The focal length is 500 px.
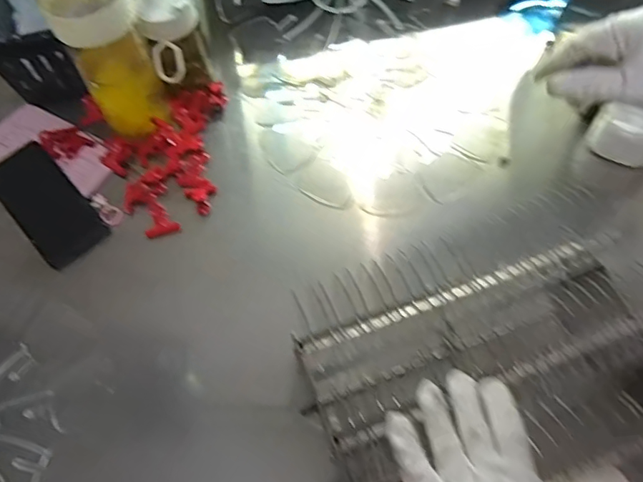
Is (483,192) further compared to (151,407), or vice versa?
(483,192)

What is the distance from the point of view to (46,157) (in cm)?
62.5

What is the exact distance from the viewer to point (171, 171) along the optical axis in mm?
627

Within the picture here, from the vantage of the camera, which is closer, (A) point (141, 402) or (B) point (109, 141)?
(A) point (141, 402)

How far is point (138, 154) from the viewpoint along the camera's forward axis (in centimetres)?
63.5

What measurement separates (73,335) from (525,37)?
0.703 meters

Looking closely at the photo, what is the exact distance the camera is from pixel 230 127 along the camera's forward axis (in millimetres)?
667

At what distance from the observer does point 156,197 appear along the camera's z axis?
61.2 centimetres

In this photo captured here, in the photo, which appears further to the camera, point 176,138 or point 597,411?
point 176,138

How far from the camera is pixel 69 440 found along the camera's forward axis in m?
0.474

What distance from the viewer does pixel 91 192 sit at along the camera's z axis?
611 millimetres

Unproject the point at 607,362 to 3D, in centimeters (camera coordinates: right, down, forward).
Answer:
(26.0, 11.1, 46.3)

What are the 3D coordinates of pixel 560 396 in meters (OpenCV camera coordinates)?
(0.219, 0.143, 0.466)

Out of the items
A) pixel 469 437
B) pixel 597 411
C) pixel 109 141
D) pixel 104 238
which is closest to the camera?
pixel 469 437

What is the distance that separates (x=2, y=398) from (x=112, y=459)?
0.451 feet

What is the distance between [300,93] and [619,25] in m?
0.412

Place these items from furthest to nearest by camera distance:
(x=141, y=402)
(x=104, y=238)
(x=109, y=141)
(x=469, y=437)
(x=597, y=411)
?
(x=109, y=141) > (x=104, y=238) > (x=141, y=402) > (x=597, y=411) > (x=469, y=437)

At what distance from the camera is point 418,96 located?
0.681 metres

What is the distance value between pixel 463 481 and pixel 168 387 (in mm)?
327

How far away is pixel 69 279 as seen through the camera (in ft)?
1.838

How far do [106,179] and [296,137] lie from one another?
24.5 centimetres

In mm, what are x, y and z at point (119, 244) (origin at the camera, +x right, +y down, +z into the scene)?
(-238, 4, 588)

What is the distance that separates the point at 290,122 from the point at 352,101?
87mm
